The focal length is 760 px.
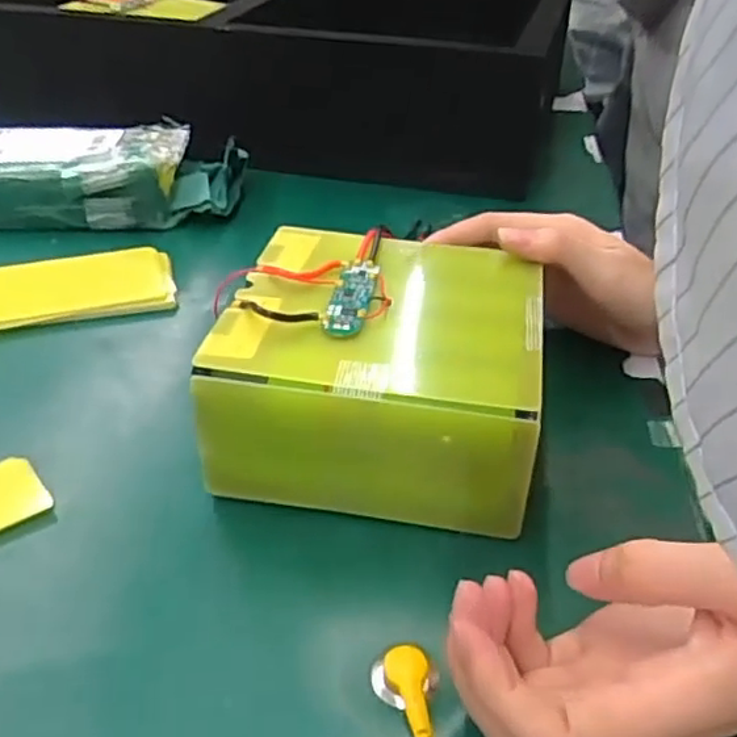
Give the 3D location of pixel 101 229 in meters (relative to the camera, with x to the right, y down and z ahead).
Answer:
(-0.201, -0.105, 0.580)

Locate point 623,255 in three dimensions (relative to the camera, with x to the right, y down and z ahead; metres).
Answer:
(0.133, -0.059, 0.396)

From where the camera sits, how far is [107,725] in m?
0.264

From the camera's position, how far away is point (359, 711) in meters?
0.268

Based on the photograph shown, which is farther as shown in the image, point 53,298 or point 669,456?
point 53,298

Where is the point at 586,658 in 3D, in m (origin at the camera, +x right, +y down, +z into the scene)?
(0.075, 0.100, 0.260)

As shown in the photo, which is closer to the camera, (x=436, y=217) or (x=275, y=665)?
(x=275, y=665)

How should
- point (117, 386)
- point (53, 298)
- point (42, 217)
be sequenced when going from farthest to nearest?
1. point (42, 217)
2. point (53, 298)
3. point (117, 386)

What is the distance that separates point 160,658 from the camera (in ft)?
0.933

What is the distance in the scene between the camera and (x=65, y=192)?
22.11 inches

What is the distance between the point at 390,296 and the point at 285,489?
0.334 ft

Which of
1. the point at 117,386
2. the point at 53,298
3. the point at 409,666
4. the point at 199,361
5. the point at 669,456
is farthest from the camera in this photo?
the point at 53,298

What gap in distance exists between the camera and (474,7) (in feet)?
2.758

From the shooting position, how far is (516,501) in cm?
31.7

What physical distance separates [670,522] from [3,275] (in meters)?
0.427

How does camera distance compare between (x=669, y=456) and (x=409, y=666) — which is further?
(x=669, y=456)

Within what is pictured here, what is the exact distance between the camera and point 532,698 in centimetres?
22.0

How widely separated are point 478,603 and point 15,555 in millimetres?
203

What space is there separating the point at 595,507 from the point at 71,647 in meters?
0.228

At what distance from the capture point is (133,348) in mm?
461

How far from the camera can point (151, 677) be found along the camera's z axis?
0.278 metres

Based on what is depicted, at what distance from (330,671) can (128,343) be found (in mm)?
259

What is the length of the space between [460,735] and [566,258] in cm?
23.4
